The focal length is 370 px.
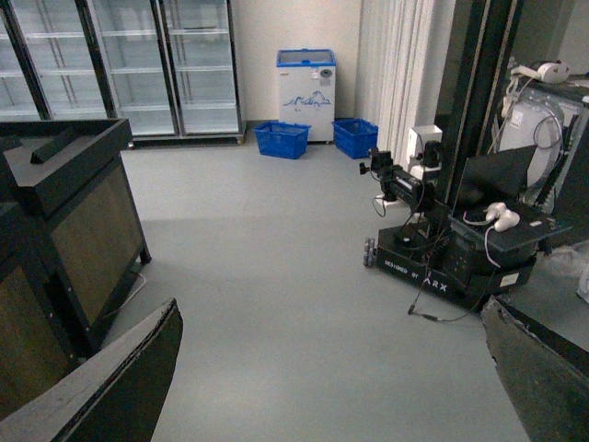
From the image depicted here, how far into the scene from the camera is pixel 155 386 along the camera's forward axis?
86 mm

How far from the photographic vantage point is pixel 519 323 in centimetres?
8.5

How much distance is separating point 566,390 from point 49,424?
96 mm

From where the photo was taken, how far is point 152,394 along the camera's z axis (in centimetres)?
8.5

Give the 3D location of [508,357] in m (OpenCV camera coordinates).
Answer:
(0.052, 0.032, 0.089)

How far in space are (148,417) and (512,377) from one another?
86 mm

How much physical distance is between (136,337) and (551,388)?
0.090 metres

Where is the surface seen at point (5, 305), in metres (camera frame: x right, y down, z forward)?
(-0.720, 0.198, 0.901)

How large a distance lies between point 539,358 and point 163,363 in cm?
8.6

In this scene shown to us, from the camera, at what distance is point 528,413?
0.272ft

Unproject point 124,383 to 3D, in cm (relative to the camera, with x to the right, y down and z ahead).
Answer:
(-3.5, 3.2, 7.4)

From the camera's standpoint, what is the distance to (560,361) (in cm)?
7.4

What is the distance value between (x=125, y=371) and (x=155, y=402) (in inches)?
0.69

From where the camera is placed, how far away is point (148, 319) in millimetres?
89

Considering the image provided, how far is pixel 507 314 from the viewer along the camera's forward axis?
0.295 ft

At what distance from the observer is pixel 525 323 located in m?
0.085

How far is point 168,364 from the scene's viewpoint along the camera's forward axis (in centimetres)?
9.2
